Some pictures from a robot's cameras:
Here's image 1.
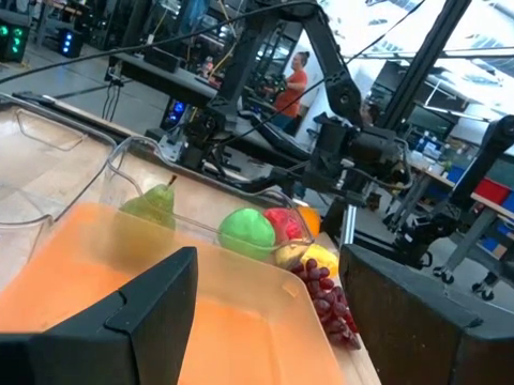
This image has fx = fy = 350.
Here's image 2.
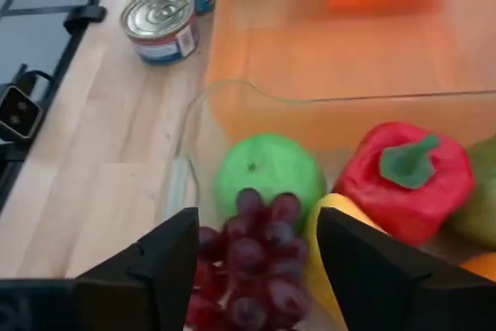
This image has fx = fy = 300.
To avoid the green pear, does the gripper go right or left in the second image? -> left
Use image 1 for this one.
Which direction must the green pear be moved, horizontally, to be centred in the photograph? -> right
